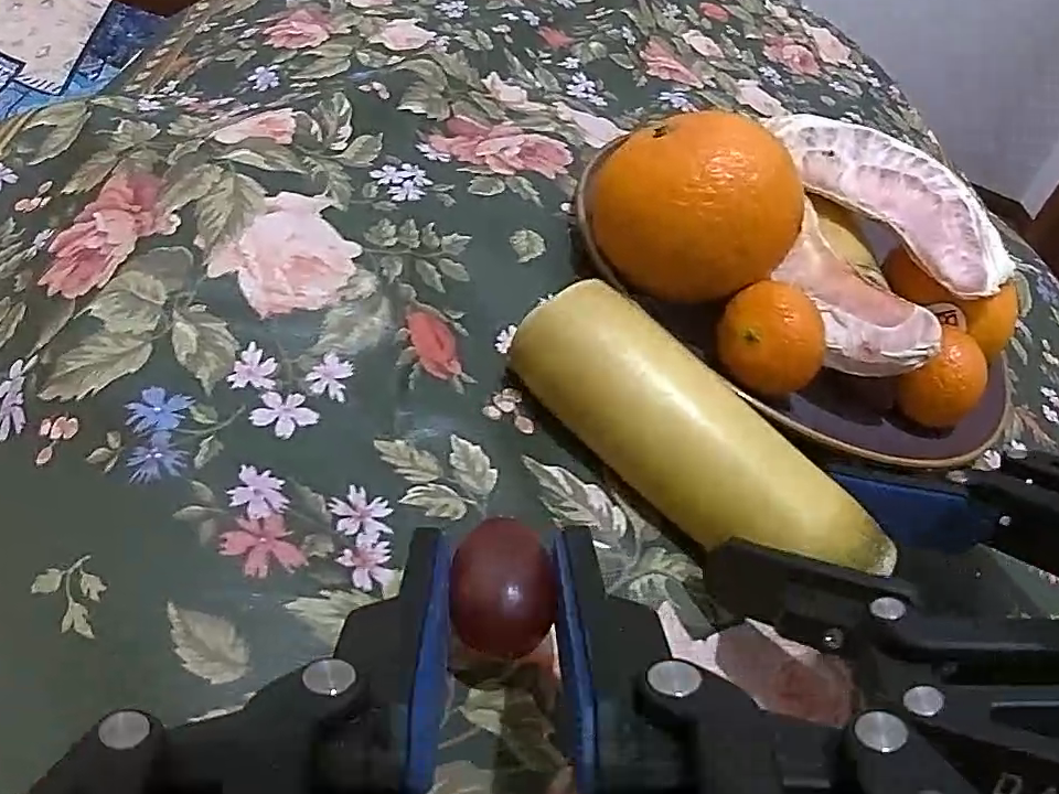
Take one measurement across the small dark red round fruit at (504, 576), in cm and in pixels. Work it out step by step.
Actual span ≈ 2.6 cm
Endpoints: (504, 517), (504, 661)
Span in pixels = 661 − 517 = 144 px
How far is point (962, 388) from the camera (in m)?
0.191
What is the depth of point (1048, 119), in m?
1.573
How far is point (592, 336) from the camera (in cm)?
16.5
